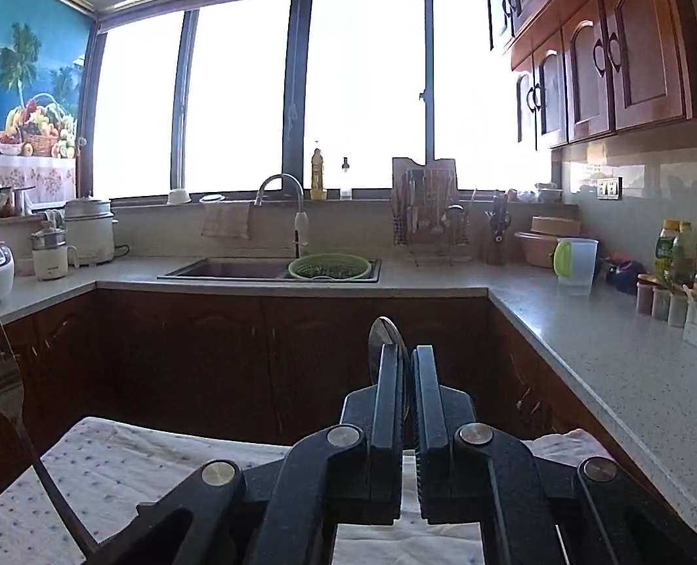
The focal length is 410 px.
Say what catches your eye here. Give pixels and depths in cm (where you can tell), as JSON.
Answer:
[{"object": "jug", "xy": [577, 264], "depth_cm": 102.3}, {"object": "metal spoon", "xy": [384, 333], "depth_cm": 13.0}, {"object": "sink", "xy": [236, 269]}, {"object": "countertop", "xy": [623, 359], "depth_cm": 59.4}, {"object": "table", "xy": [131, 470], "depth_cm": 44.2}]

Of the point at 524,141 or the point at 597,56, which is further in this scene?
the point at 524,141

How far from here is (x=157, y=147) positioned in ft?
6.473

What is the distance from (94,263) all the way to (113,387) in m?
0.576

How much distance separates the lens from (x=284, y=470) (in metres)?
0.072

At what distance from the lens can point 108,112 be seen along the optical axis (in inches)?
77.00

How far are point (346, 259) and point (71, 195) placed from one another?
1.714 meters

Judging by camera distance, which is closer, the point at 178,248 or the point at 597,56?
the point at 597,56

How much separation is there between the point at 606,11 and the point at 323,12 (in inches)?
58.71

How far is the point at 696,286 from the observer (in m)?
0.667

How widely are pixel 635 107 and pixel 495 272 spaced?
803 millimetres

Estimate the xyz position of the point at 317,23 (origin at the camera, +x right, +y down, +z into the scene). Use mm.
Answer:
(-201, -1321, 1773)

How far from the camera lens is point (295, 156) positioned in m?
1.905

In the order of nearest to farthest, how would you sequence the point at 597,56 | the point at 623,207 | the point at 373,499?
the point at 373,499 < the point at 597,56 < the point at 623,207

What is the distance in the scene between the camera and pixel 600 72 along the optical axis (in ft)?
2.651

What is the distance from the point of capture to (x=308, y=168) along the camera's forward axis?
6.153 feet

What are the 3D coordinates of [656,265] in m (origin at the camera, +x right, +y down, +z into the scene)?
(0.882, -0.034, 0.921)

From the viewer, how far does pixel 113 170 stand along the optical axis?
2022mm
